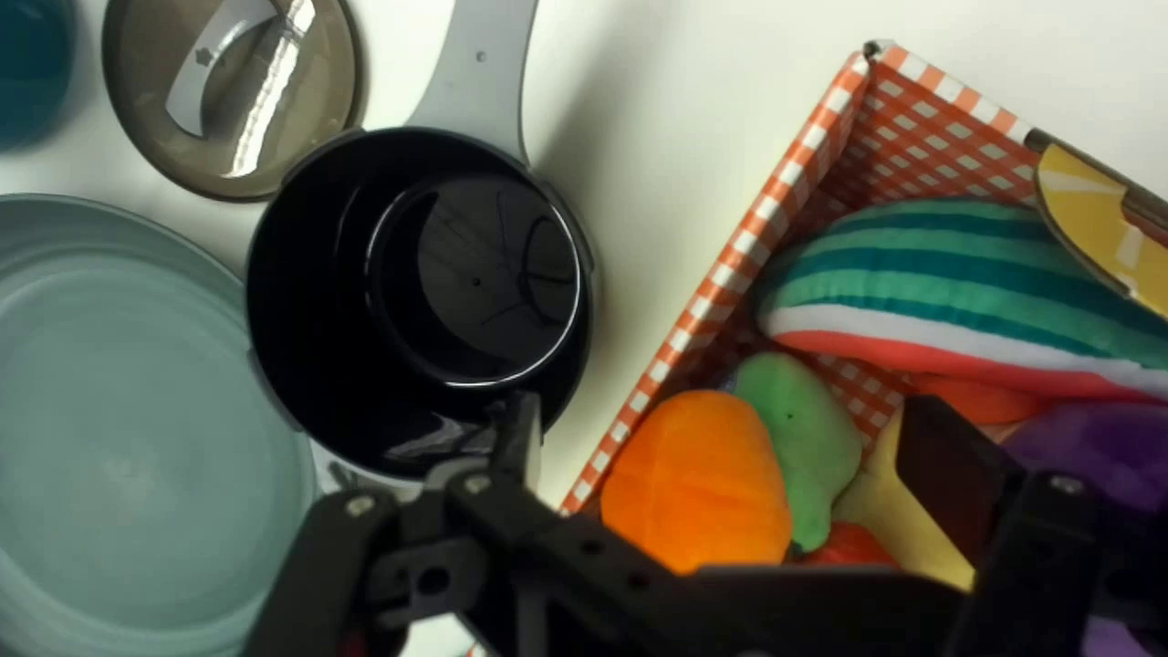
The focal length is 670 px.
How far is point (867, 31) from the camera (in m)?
0.257
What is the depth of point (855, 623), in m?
0.086
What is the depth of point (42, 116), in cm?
28.2
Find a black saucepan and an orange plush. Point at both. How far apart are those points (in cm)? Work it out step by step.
Black saucepan: at (420, 263), depth ≈ 28.6 cm
Orange plush: at (691, 495), depth ≈ 16.9 cm
Gap across the image ≈ 12.0 cm
Depth gap = 28.6 − 16.9 = 11.7 cm
Straight-line distance = √(gap across the image² + depth gap²) = √(12.0² + 11.7²) = 16.8 cm
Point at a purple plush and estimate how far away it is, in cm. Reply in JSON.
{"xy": [1100, 441], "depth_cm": 16.8}
